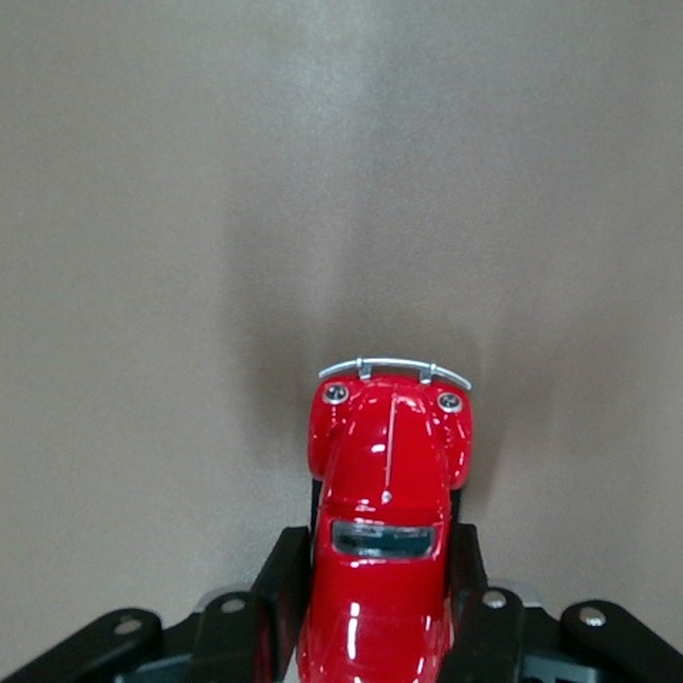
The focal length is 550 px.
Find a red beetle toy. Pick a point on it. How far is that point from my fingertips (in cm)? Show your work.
Where the fingertips would meet: pixel (379, 556), depth: about 16.4 cm
Red beetle toy: pixel (389, 433), depth: about 13.7 cm
Ahead = object depth - fingertip depth = 13.7 - 16.4 = -2.7 cm
Right of the fingertips: about 0.4 cm
Down from the fingertips: about -4.1 cm
Total distance = sqrt(ahead^2 + right^2 + down^2) = sqrt((-2.7)^2 + 0.4^2 + (-4.1)^2) = 4.9 cm
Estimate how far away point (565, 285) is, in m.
0.161
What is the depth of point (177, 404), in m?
0.164
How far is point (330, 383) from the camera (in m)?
0.144
